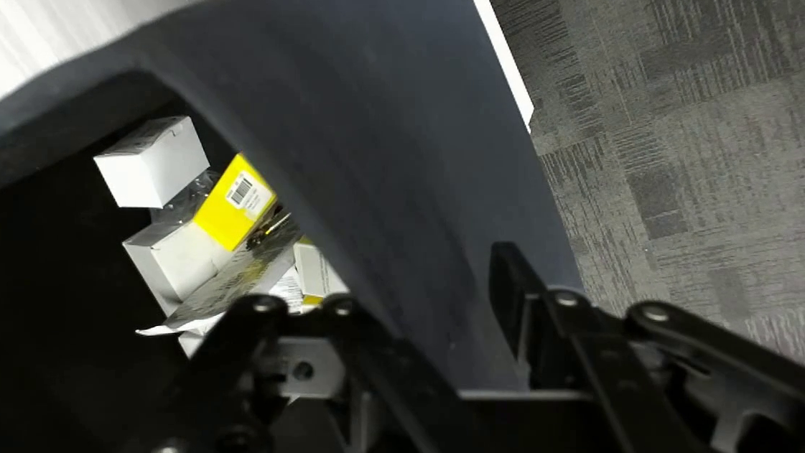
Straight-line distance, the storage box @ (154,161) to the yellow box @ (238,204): 8 centimeters.
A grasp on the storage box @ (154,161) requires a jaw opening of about 9 centimeters.
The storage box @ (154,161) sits 46 centimeters from the camera.
